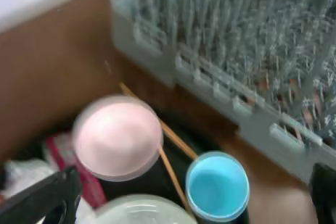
How far does the TCP still need to travel forward to reach the level of the cup at (217,186)? Report lengths in cm. Number only.

16.6

In this picture, the cup at (217,186) is left of the gripper or right?

right

Vertical misalignment, gripper frame, to the cup at (217,186): how much and which way? Report lengths in cm. Number only. Count down as positive.

18.6

